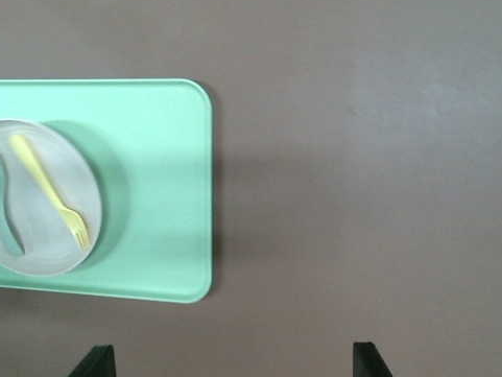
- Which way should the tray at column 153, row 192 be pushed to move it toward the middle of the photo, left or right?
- right
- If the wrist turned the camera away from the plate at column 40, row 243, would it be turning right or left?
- right
